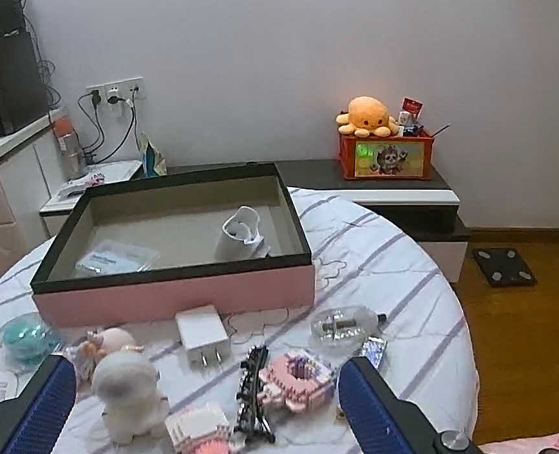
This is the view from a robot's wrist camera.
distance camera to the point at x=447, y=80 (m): 1.40
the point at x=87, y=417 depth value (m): 0.27
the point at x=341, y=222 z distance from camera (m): 0.51
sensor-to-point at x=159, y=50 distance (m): 1.35
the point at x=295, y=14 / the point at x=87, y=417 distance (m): 1.41
